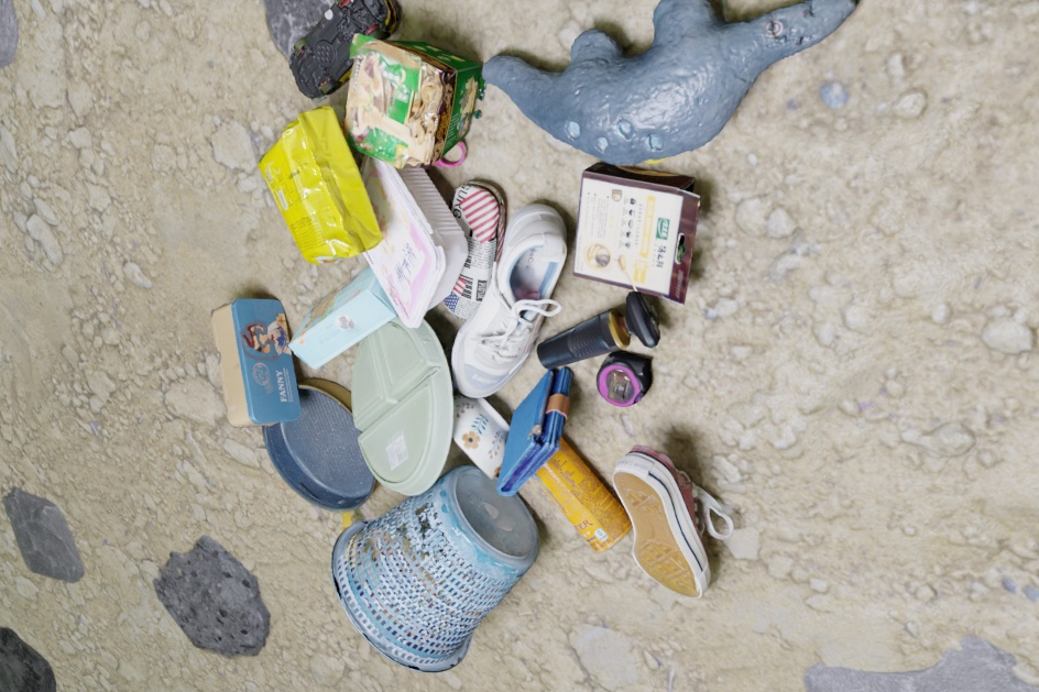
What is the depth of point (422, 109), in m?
0.996
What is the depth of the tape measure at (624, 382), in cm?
109.2
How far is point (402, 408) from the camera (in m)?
1.216
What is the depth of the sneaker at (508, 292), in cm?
109.2
